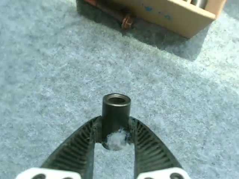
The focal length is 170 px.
foreground pick, the bolt near (112, 14) vs the upright sleeve near (116, 112):
The upright sleeve
the spot at (2, 167) depth value:
0.18 m
viewer distance to the spot at (131, 14):
0.19 m
more distant of the spot at (142, 106) / the spot at (44, 167):
The spot at (142, 106)
the spot at (60, 11) camera range:
0.20 m
